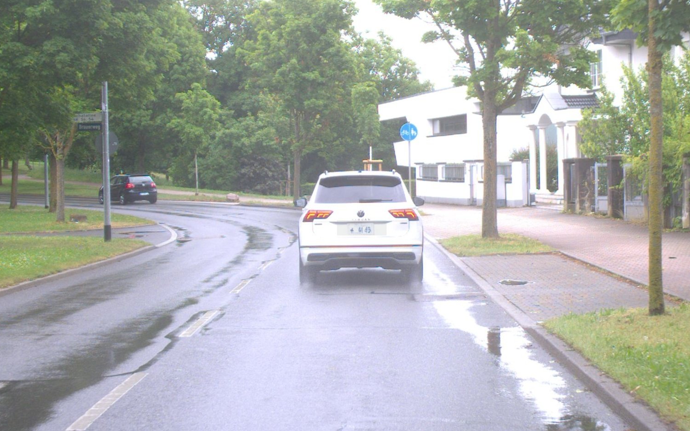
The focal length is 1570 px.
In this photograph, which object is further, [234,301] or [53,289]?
[53,289]

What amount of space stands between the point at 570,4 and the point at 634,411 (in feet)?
66.2

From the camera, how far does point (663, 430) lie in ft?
31.4

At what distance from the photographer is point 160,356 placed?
1399cm

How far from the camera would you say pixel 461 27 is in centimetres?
3454

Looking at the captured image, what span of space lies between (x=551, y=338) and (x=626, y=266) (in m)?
11.1

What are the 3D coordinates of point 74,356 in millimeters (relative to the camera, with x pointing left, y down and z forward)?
(2538, 1315, 14825)

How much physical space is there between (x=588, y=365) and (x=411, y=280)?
29.0 feet

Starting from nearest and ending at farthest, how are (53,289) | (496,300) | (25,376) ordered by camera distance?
(25,376), (496,300), (53,289)

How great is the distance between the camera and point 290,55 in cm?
6630

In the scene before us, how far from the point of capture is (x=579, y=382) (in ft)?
40.9

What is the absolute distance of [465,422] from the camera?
10490 millimetres

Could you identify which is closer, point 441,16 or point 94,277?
point 94,277

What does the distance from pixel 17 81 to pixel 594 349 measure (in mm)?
21158

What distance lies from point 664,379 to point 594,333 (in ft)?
11.1

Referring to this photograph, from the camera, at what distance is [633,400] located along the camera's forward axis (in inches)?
418

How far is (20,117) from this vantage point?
33.6 metres

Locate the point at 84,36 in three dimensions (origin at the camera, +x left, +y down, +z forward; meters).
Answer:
(5.44, -3.72, 32.92)

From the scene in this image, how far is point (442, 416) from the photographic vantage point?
10674 millimetres

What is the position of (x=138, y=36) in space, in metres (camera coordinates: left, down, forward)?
(4.48, -3.86, 34.24)

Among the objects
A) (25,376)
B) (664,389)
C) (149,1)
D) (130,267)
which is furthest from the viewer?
(149,1)

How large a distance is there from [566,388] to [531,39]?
17802 mm

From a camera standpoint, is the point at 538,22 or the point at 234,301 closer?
the point at 234,301
